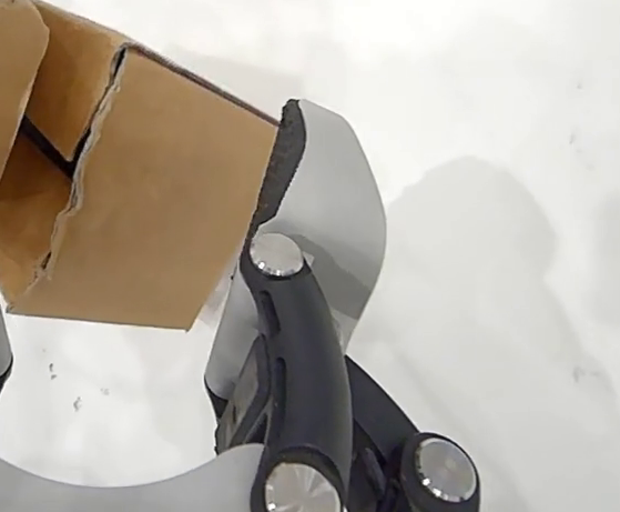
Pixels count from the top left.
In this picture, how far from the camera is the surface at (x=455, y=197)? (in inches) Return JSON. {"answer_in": 7.1}
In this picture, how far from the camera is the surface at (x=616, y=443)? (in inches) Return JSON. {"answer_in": 6.6}
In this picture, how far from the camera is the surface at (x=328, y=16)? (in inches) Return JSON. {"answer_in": 7.7}
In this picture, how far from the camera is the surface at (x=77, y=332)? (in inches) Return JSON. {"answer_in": 9.3}
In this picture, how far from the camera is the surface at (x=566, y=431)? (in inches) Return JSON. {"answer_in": 6.7}
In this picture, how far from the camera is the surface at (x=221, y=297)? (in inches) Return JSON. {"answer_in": 8.3}
